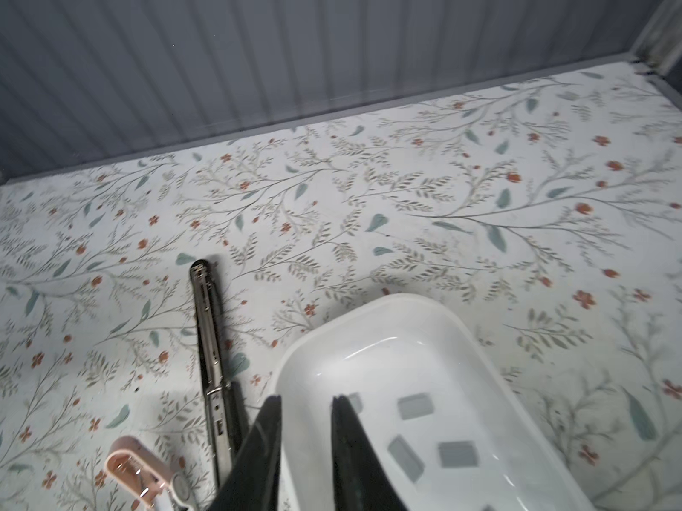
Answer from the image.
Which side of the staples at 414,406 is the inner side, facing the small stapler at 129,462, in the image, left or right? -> left
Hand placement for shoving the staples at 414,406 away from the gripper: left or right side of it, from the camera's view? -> left
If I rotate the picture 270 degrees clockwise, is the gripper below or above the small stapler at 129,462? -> above
